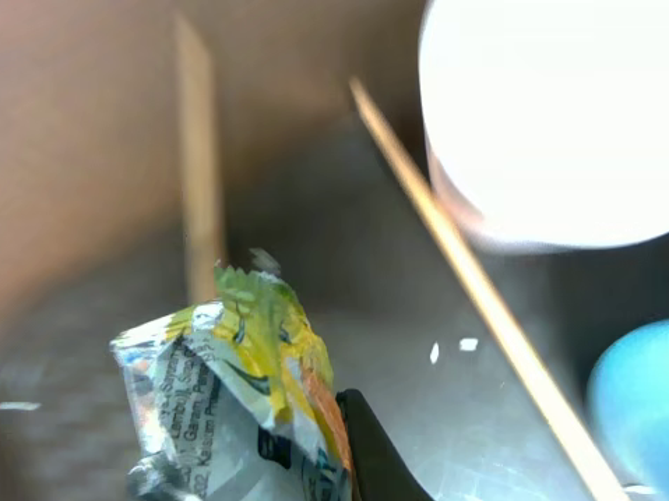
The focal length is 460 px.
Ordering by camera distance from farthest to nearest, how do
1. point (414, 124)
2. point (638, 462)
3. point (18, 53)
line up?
point (18, 53)
point (414, 124)
point (638, 462)

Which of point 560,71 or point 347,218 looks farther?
point 347,218

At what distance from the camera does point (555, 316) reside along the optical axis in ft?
0.57

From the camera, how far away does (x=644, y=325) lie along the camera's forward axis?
6.69 inches

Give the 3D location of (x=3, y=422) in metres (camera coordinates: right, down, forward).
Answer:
(-0.145, 0.075, 0.194)

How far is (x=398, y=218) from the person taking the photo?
0.18 m

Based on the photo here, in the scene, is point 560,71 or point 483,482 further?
point 483,482

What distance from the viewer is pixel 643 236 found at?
3.75 inches

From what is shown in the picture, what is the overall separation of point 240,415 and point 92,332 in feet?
0.51

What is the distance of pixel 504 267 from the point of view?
0.586 ft

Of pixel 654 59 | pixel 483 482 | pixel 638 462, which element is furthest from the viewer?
pixel 483 482

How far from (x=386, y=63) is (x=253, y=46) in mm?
61

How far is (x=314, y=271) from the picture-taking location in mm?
187

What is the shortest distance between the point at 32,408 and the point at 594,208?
0.736ft

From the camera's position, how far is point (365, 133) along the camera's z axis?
19.0 cm

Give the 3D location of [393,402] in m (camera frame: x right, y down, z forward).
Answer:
(0.023, 0.059, 0.177)

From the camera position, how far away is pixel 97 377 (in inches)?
7.55

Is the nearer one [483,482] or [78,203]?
[483,482]

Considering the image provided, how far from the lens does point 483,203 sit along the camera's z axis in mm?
102

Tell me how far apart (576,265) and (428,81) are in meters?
0.11

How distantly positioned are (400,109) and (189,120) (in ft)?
0.31

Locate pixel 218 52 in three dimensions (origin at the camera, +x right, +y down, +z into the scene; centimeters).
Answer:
(-5.4, -9.1, 20.8)

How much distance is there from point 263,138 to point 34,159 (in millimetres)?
113
